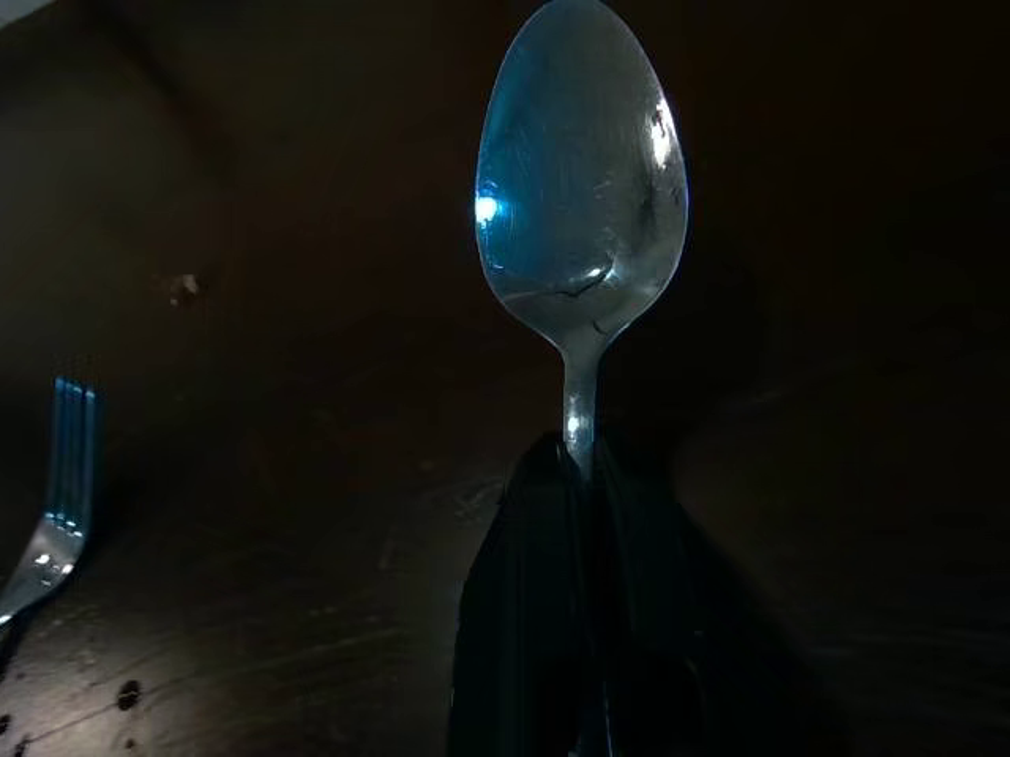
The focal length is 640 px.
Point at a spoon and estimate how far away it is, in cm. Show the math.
Pixel: (579, 205)
Opposite edges: (478, 241), (684, 241)
Span in the image = 684 - 478 = 206 px
Real span ≈ 3.8 cm
Depth = focal length * real span / span in the image = 640 * 3.8 / 206 = 11.8 cm
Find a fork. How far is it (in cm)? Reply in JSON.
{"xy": [51, 555], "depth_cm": 15.6}
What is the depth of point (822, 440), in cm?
10.5
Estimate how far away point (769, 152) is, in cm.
13.5
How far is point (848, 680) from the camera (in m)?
0.09
